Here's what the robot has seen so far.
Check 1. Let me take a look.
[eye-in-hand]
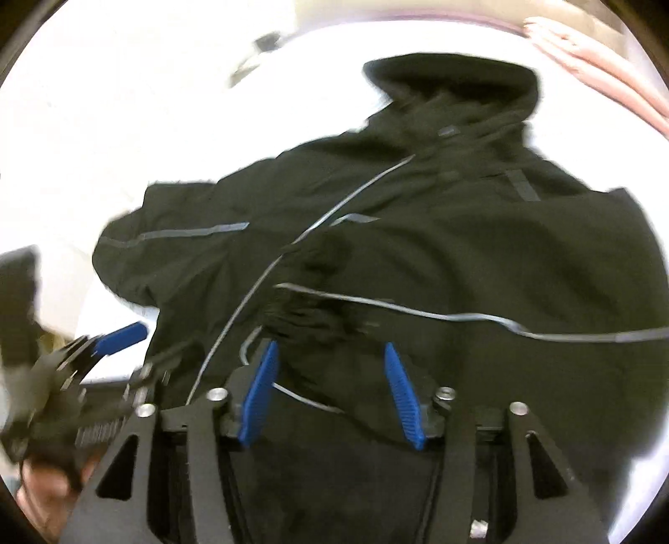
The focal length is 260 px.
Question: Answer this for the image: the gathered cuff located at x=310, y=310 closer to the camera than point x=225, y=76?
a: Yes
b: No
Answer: a: Yes

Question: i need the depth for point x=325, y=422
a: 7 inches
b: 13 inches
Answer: a: 7 inches

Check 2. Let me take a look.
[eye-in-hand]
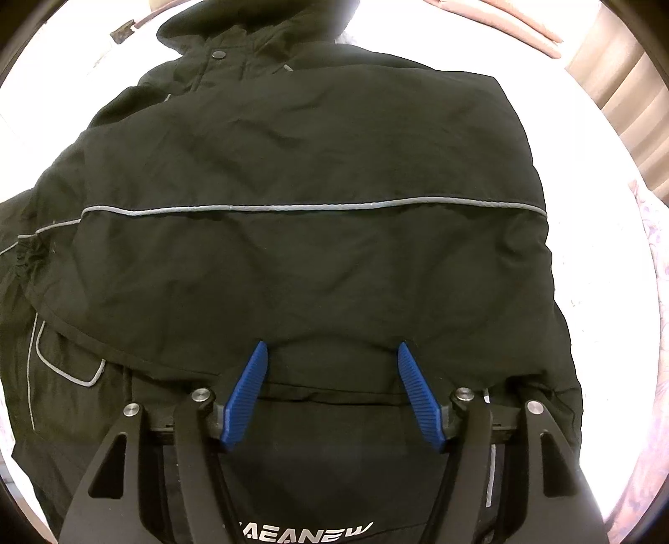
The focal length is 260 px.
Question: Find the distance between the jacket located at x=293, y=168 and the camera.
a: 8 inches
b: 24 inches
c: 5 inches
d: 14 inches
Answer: c: 5 inches

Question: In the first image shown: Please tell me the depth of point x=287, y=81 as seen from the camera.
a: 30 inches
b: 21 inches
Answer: b: 21 inches

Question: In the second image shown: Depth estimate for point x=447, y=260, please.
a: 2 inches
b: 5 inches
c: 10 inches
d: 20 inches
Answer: b: 5 inches

